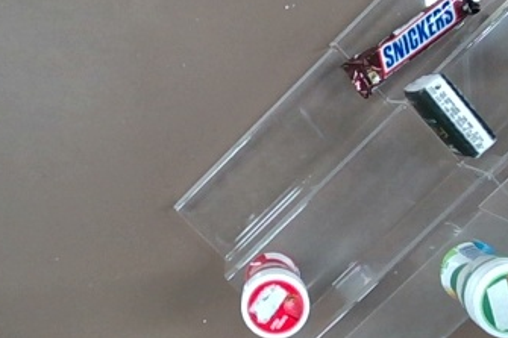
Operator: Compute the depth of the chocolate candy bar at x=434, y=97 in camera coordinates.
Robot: Estimated at 17.9 in.
